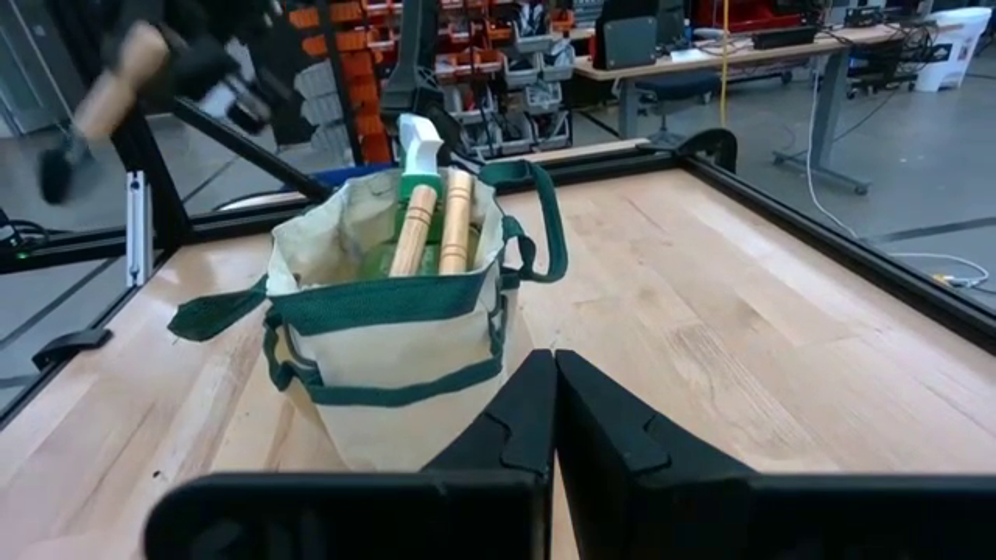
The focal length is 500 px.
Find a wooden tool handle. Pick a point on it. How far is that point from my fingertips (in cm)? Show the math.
Where the fingertips would meet: at (549, 368), depth ≈ 10.9 cm
Wooden tool handle: at (109, 101), depth ≈ 33.8 cm
Ahead = object depth − fingertip depth = 33.8 − 10.9 = 22.9 cm
Right of the fingertips ≈ -27.6 cm
Down from the fingertips ≈ -14.1 cm
Straight-line distance = √(ahead² + right² + down²) = √(22.9² + (-27.6)² + (-14.1)²) = 38.5 cm
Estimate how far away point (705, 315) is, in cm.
42.0
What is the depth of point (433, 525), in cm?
3.5
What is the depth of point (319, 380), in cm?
23.2
